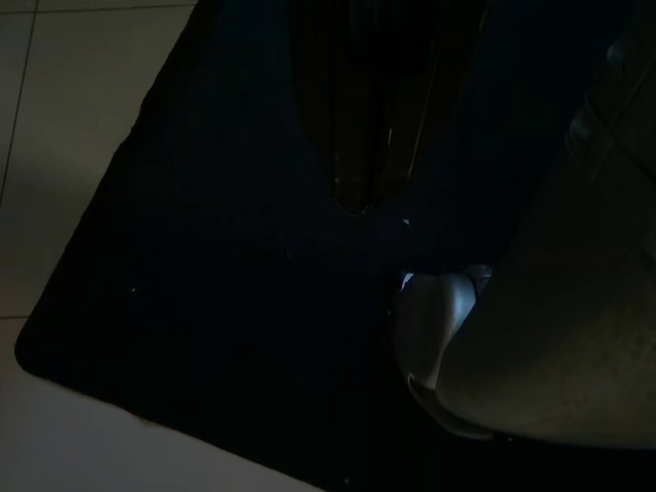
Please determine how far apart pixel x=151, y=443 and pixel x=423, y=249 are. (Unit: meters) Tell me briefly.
Best guess: 0.475 m.
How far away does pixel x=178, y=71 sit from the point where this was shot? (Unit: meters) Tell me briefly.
Estimated at 0.720 m.
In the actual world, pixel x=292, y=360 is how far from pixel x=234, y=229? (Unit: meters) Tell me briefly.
Just about 0.214 m.
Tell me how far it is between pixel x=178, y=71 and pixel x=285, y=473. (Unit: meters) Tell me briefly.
About 0.678 m, straight-line.
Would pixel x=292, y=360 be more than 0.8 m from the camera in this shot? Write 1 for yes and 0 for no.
0
